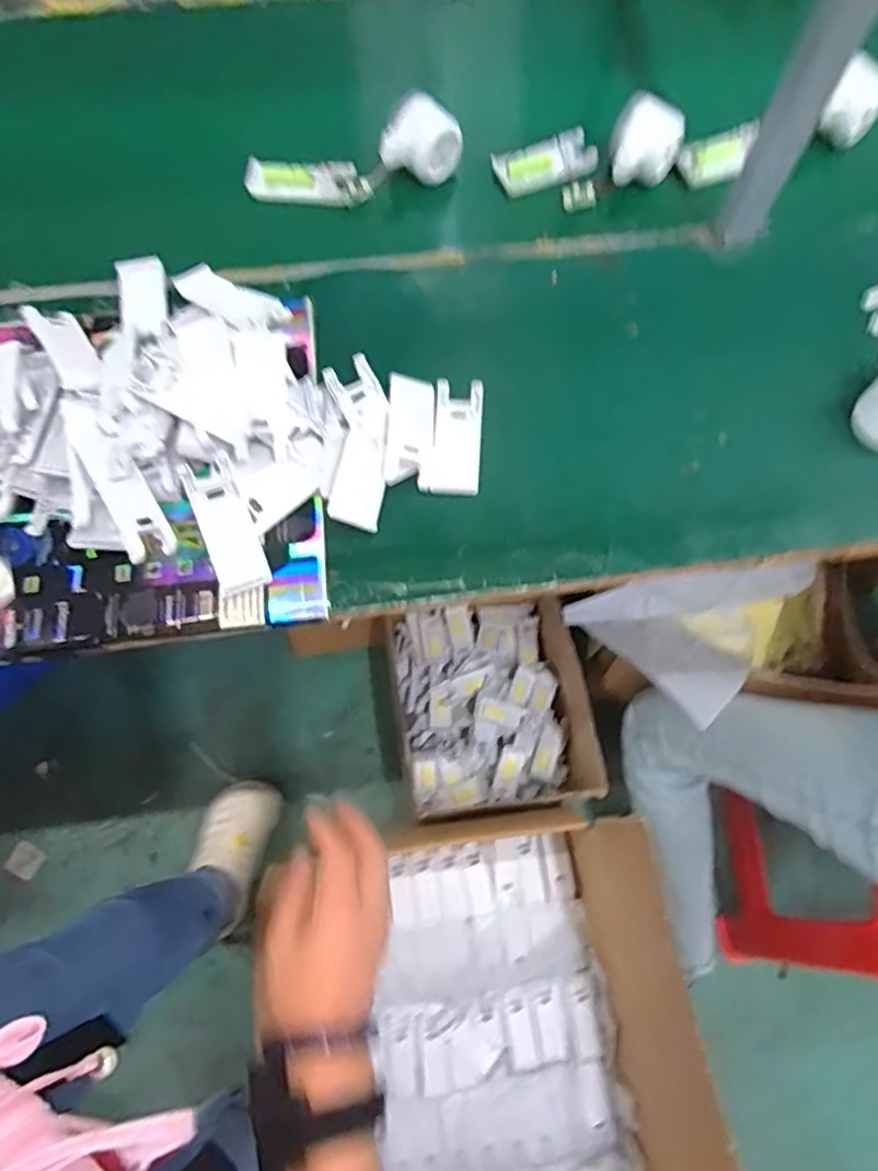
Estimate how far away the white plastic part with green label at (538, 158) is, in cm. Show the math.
Edges: (497, 181), (596, 147)
Real span ≈ 10.9 cm
Span in the image = √((596 - 497)² + (181 - 147)²) = 105 px
Focal length ≈ 670 px
Depth = focal length × real span / span in the image = 670 × 10.9 / 105 = 69.6 cm
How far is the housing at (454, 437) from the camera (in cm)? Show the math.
Edges: (447, 380), (439, 495)
Real span ≈ 9.6 cm
Span in the image = √((447 - 439)² + (495 - 380)²) = 115 px
Depth = focal length × real span / span in the image = 670 × 9.6 / 115 = 55.9 cm
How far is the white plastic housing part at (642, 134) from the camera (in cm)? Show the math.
Edges: (647, 91), (647, 187)
Real span ≈ 9.4 cm
Span in the image = 187 - 91 = 96 px
Depth = focal length × real span / span in the image = 670 × 9.4 / 96 = 65.6 cm
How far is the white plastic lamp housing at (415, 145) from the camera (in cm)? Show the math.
Edges: (423, 92), (392, 172)
Real span ≈ 8.5 cm
Span in the image = √((423 - 392)² + (172 - 92)²) = 86 px
Depth = focal length × real span / span in the image = 670 × 8.5 / 86 = 66.2 cm
